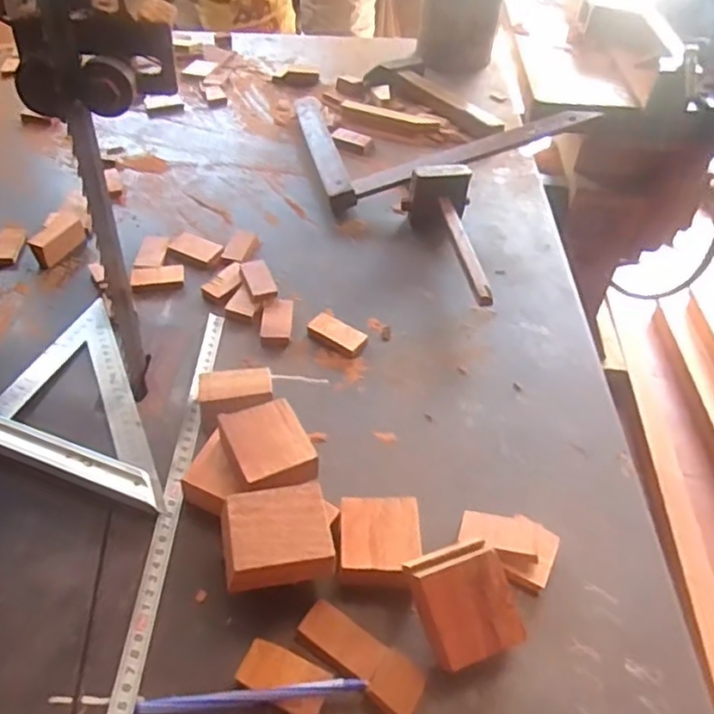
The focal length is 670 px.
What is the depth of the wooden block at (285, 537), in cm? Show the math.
Endpoints: (222, 549), (331, 532)
Physical size ≈ 7.4 cm
Apparent size = √((331 - 222)² + (549 - 532)²) = 110 px
Depth = focal length × physical size / apparent size = 670 × 7.4 / 110 = 45.1 cm
